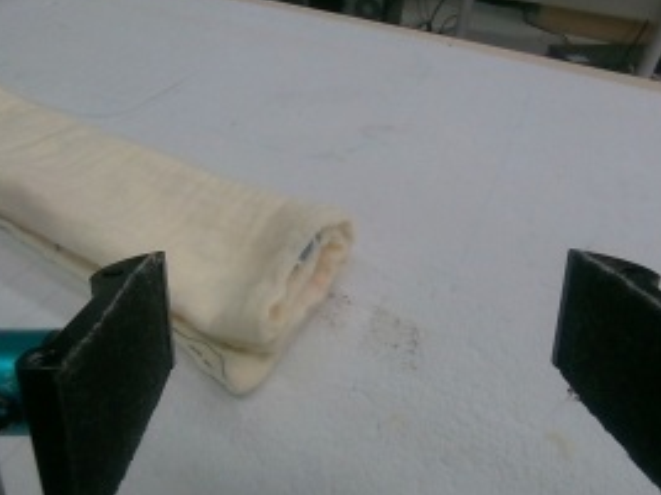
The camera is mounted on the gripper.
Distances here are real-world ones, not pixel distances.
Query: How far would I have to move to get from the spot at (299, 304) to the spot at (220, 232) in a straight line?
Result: Approx. 4.9 cm.
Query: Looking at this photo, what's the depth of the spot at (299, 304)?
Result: Approx. 18.4 cm.
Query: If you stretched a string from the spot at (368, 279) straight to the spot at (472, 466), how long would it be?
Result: Approx. 8.3 cm.
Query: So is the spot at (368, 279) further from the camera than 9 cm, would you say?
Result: Yes.
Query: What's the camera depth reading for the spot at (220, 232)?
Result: Approx. 21.1 cm.
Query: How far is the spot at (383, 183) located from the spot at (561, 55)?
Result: Approx. 215.4 cm.
